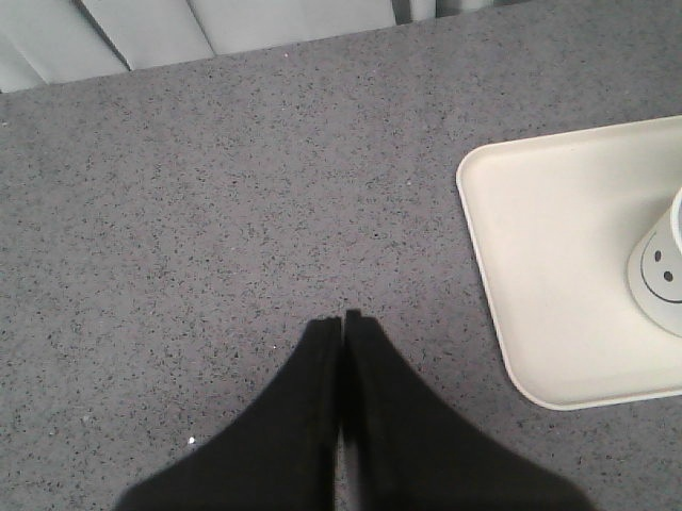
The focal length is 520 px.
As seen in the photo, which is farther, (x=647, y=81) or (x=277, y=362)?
(x=647, y=81)

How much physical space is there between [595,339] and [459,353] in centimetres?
9.7

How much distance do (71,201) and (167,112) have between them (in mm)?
124

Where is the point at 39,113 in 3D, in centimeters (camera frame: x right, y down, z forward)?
(-30.6, -12.0, 53.5)

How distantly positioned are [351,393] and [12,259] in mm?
460

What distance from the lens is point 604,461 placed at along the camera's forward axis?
345 millimetres

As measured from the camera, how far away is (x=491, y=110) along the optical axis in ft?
1.596

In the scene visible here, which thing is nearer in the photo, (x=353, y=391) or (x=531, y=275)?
(x=353, y=391)

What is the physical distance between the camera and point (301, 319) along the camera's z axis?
0.411 metres

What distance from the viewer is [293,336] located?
1.328 ft

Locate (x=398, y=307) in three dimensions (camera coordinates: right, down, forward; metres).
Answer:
(0.044, 0.059, 0.408)

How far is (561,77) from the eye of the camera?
1.629 ft

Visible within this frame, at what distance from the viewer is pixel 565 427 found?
1.169ft

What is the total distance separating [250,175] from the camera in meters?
0.478

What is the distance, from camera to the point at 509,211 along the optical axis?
434 millimetres

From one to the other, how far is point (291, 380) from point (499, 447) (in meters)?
0.036

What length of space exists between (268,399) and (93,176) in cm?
47.3

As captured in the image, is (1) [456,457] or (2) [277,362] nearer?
(1) [456,457]

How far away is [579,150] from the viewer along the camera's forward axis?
45.3 centimetres

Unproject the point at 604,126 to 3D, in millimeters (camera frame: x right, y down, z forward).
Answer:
(233, -94, 466)

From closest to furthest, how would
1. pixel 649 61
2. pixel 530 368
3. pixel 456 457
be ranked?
pixel 456 457, pixel 530 368, pixel 649 61

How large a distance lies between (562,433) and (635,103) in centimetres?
30.1

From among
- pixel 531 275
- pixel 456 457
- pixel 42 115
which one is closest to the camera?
pixel 456 457
